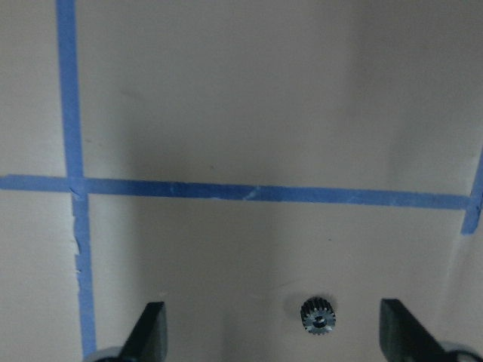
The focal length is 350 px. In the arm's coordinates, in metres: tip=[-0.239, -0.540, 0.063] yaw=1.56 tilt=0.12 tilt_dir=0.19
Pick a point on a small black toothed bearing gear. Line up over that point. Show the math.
Small black toothed bearing gear: pixel (318, 314)
Spot straight below the gripper: (261, 250)
Error right in the image ≈ 0.035 m
Error up in the image ≈ -0.045 m
Image right, in the arm's axes = (cos(yaw), sin(yaw)) = (cos(1.56), sin(1.56)) = (0.011, 1.000)
Image up, in the arm's axes = (-sin(yaw), cos(yaw)) = (-1.000, 0.011)
Move = error right * image right + error up * image up = 0.035 * (0.011, 1.000) + (-0.045) * (-1.000, 0.011) = (0.045, 0.035) m
Target = tip + move = (-0.239, -0.540) + (0.045, 0.035) = (-0.194, -0.505) m
Distance to move = sqrt(0.045^2 + 0.035^2) = 0.057 m
Lined up to begin with (within 0.02 m)? 0.057 >= 0.02, so no
